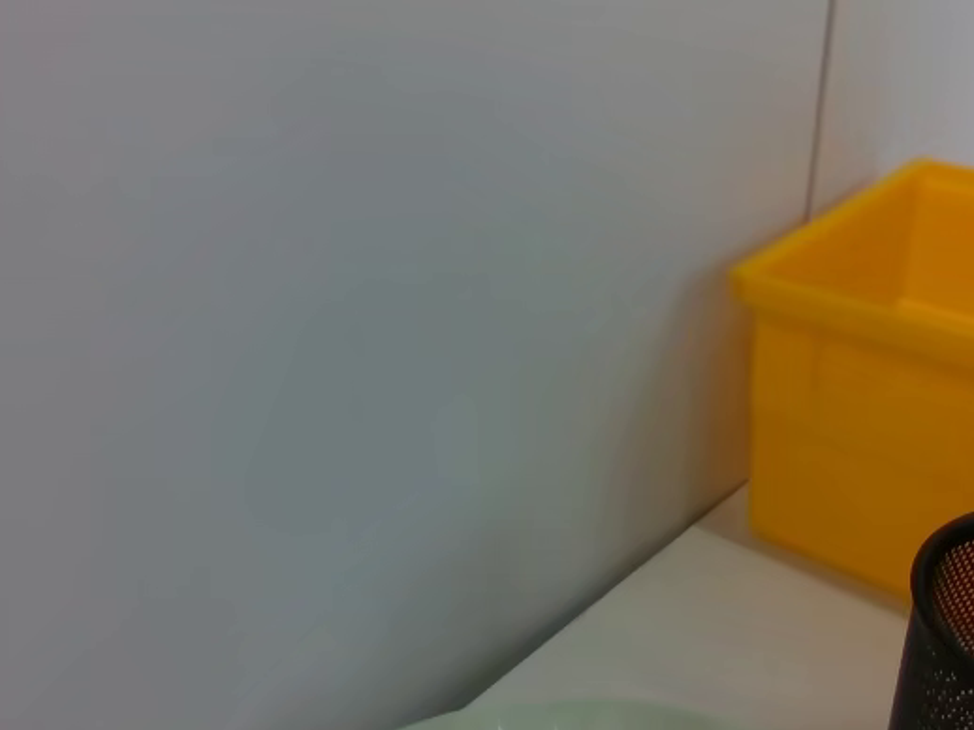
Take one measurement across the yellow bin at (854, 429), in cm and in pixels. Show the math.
Real size ≈ 16.6 cm
Opposite edges: (893, 177), (893, 591)
Apparent size = 591 − 177 = 414 px
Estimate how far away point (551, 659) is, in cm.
41.7
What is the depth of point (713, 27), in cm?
37.5
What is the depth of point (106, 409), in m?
0.27
